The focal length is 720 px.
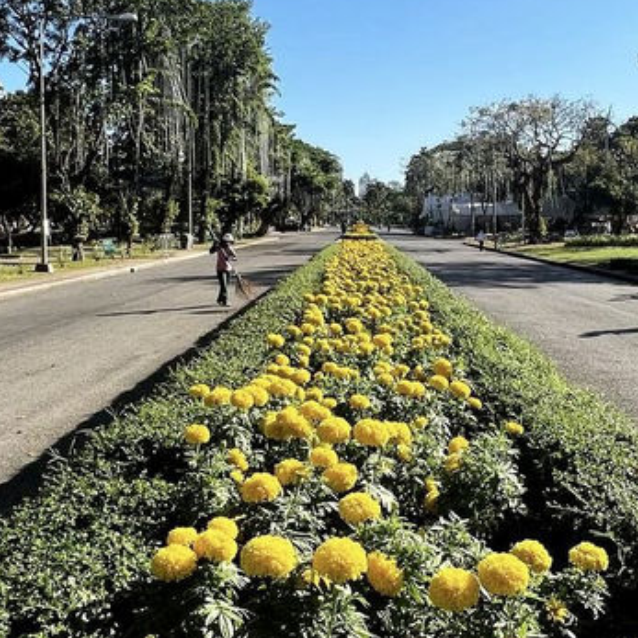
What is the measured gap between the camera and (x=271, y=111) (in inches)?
2799

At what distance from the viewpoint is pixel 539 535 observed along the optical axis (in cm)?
363

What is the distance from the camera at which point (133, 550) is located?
2608 mm

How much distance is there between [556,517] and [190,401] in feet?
7.76

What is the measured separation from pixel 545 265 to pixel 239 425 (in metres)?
31.3

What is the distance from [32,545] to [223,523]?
3.01 ft

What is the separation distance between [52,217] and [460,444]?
3689cm

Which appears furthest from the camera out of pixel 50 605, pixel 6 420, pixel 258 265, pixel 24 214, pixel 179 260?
pixel 24 214

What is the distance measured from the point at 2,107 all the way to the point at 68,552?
4567cm

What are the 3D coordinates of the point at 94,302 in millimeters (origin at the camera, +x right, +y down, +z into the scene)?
(-5690, -380, 18570)

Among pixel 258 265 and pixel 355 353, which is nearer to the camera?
pixel 355 353

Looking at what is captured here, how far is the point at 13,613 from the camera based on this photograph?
7.22 feet

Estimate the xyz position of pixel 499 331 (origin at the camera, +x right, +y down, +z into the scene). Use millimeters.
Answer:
(2153, 165, 8489)

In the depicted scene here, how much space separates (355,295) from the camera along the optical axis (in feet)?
26.2

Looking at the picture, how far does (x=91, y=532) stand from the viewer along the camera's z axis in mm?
2783

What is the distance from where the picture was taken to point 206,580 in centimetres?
227

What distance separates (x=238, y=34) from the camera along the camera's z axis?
174 feet

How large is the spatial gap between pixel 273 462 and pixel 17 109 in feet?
143

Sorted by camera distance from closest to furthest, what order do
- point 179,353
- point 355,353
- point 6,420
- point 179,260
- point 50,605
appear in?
point 50,605 < point 355,353 < point 6,420 < point 179,353 < point 179,260

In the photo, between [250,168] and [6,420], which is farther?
[250,168]

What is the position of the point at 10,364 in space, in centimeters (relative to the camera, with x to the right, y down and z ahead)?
(-436, 67, 1030)

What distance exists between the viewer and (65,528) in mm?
2819

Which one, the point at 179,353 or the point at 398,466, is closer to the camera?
the point at 398,466
